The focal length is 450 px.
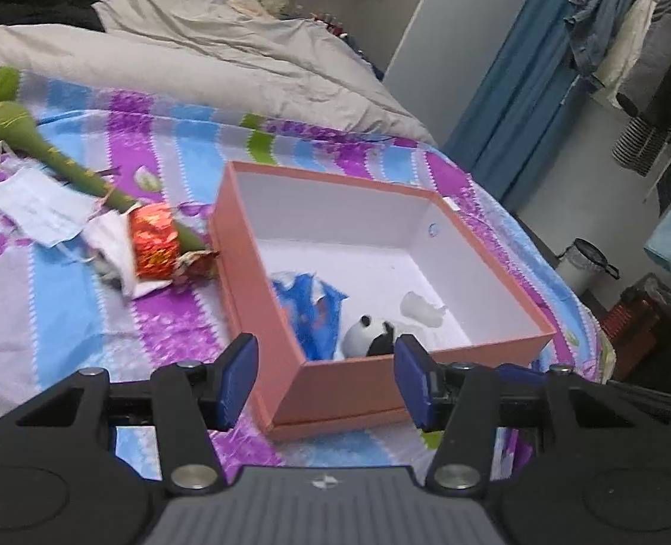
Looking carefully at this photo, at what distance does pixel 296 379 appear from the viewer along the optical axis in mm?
338

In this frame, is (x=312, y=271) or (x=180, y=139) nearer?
(x=312, y=271)

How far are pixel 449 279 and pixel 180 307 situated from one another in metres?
0.39

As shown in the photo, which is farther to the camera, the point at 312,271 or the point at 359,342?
the point at 312,271

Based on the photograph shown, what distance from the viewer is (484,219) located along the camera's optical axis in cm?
92.2

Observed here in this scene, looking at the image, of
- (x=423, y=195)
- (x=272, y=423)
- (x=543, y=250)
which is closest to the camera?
(x=272, y=423)

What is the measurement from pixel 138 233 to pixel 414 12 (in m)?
1.91

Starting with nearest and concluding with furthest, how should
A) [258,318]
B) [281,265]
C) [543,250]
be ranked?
[258,318] → [281,265] → [543,250]

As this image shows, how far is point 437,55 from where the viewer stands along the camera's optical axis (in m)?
2.10

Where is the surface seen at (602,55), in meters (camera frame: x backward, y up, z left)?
(-1.258, 0.764, -0.975)

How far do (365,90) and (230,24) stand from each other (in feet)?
1.37

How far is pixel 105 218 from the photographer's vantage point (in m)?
0.48

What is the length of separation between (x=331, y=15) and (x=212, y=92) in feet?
5.65

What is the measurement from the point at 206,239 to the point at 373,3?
2.05 m

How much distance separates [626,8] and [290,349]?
179.6cm

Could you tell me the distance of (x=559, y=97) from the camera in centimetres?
204.4

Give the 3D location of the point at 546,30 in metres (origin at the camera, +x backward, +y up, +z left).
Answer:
(-2.061, 1.355, -1.215)

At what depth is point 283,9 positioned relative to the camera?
6.367 feet

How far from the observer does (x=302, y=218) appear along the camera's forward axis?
631 millimetres

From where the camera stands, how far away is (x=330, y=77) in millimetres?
1107

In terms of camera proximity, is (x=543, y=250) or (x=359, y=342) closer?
(x=359, y=342)

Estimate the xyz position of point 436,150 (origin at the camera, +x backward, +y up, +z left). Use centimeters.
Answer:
(-110.8, 31.4, -26.4)

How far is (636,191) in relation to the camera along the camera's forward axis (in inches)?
75.59
